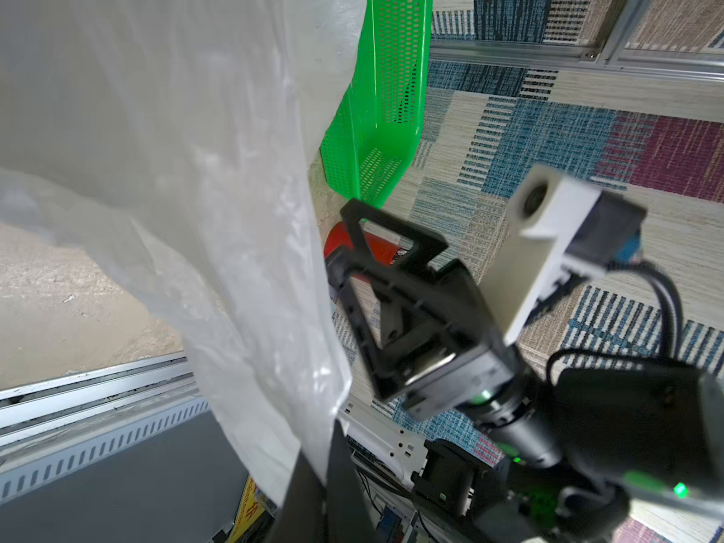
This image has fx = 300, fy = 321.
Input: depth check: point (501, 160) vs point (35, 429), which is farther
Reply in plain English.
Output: Point (501, 160) is more distant.
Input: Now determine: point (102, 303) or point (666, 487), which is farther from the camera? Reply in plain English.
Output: It's point (102, 303).
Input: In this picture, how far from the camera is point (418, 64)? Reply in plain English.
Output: About 22.3 inches from the camera.
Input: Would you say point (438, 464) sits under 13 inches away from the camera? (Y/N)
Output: N
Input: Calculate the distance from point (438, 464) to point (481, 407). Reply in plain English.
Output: Roughly 12.8 inches.
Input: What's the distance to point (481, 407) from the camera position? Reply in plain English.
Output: Approximately 7.7 inches.
